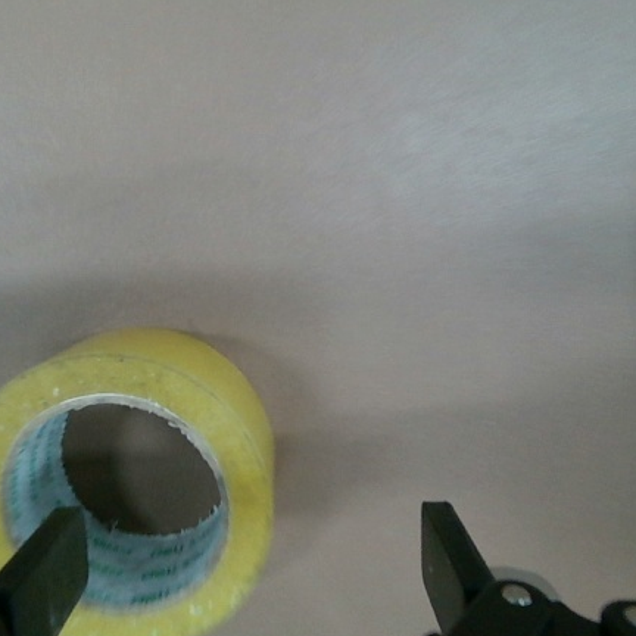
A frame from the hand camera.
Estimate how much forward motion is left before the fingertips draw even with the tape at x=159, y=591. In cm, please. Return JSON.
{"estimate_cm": 3}
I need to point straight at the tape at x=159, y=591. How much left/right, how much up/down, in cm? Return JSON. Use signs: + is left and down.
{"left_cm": 4, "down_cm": 4}
